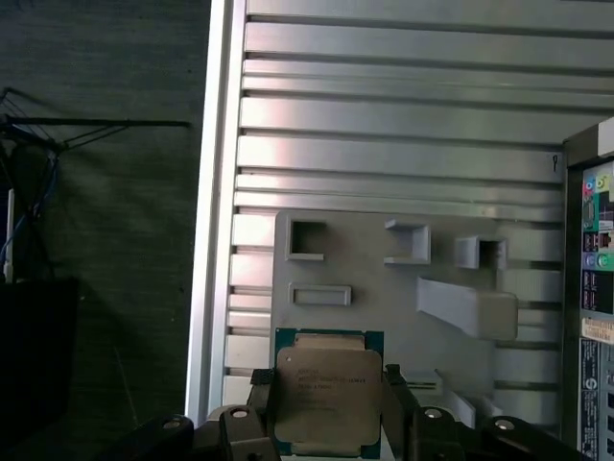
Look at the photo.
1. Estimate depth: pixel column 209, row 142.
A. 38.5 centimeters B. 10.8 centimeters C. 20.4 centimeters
A
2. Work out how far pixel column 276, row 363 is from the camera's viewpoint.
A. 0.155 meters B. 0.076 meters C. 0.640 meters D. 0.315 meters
A
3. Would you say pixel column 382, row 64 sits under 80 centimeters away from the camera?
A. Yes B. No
A
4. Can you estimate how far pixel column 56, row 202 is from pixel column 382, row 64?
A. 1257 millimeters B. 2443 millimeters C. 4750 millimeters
A
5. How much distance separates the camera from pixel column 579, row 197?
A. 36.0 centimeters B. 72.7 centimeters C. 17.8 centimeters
A
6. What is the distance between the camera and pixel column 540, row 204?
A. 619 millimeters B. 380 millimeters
B
